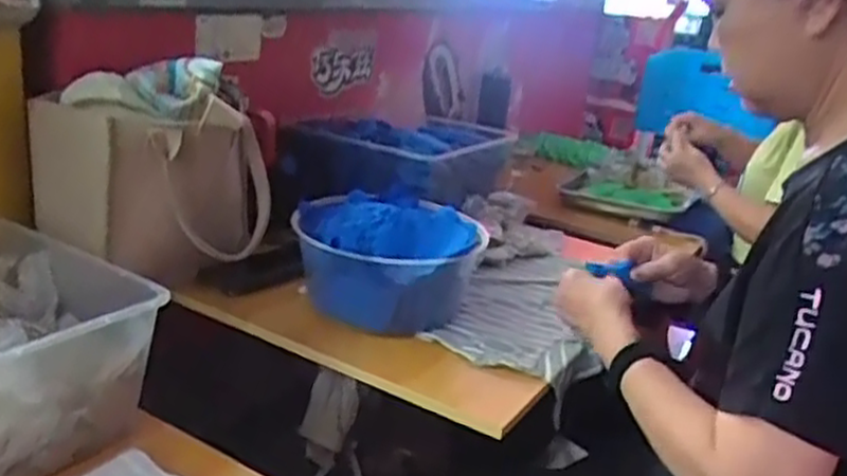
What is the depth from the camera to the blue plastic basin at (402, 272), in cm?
92.0
